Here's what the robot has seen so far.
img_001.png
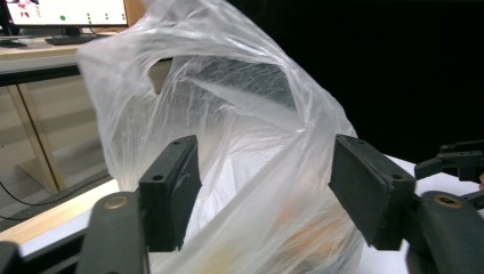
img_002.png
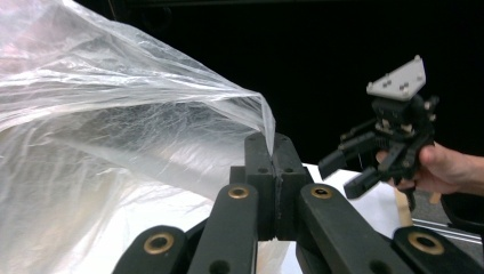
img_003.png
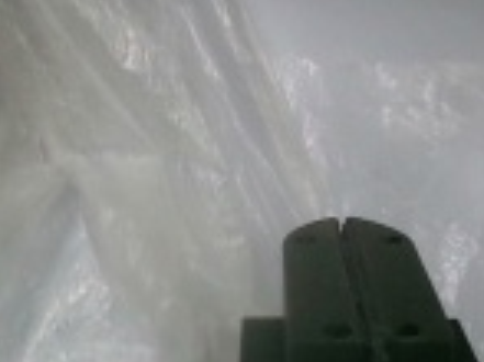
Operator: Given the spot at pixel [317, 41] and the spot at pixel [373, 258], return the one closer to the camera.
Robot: the spot at pixel [373, 258]
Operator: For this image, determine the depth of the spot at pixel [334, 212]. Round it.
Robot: 0.1 metres
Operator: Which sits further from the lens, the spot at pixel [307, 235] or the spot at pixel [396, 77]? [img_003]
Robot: the spot at pixel [396, 77]
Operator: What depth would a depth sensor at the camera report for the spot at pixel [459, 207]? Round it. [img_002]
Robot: 0.4 metres
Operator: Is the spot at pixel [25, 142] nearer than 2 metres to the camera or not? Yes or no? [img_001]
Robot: yes
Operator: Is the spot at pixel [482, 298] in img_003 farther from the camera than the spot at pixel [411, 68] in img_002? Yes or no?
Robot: no
